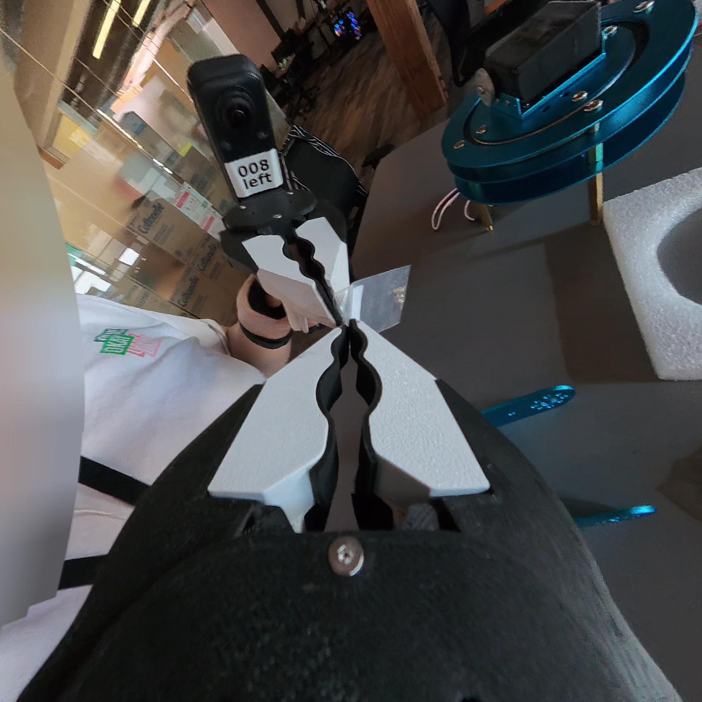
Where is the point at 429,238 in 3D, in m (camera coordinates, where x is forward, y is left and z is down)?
(0.285, -0.076, -0.109)

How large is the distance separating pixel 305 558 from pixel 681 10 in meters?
0.272

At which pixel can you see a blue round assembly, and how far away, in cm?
[569, 125], 14.9 cm

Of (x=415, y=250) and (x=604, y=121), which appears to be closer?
(x=604, y=121)

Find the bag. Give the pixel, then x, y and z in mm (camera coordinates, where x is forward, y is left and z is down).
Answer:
(380, 300), at (156, -15, -27)

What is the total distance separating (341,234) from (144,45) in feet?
12.276

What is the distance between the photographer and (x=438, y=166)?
328 millimetres

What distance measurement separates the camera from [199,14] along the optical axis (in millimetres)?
2616

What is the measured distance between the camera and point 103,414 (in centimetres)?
23.6

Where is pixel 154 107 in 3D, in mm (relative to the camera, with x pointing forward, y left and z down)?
(2237, 1493, -1848)

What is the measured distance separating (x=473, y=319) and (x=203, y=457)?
19.7cm

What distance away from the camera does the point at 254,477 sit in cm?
6.7

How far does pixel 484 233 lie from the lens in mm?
247

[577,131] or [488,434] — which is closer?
[488,434]

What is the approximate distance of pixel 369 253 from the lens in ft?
1.100

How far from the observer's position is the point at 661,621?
0.109 metres

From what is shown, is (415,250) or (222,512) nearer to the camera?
(222,512)

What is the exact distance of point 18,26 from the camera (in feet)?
8.369

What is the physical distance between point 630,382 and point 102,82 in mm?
3913
